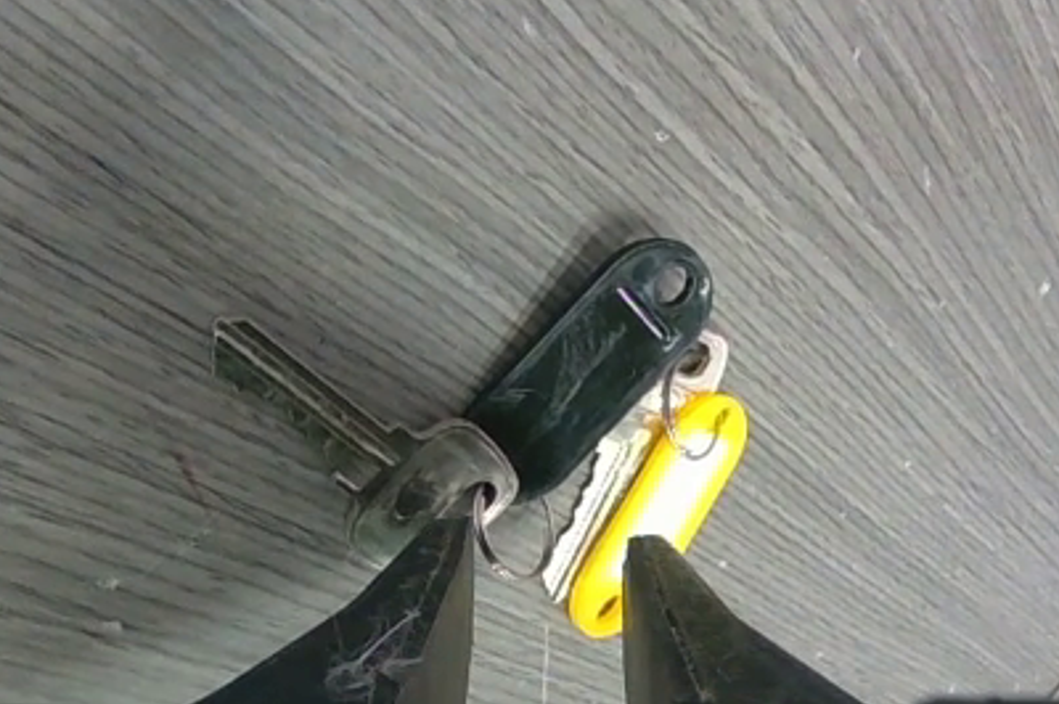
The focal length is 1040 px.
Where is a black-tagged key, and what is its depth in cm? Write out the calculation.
Location: (639, 316)
Opposite edges: (506, 455), (697, 256)
Size in pixels = sqrt((697 - 506)**2 + (455 - 256)**2) = 276 px
Physical size ~ 4.1 cm
Depth = focal length * physical size / size in pixels = 1040 * 4.1 / 276 = 15.4 cm
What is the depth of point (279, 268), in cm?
12.5
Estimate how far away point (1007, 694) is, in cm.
32.0
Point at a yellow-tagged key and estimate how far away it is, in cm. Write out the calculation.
Location: (673, 493)
Opposite edges: (586, 635), (730, 397)
Size in pixels = sqrt((730 - 586)**2 + (635 - 397)**2) = 278 px
Physical size ~ 4.9 cm
Depth = focal length * physical size / size in pixels = 1040 * 4.9 / 278 = 18.3 cm
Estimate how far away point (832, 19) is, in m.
0.163
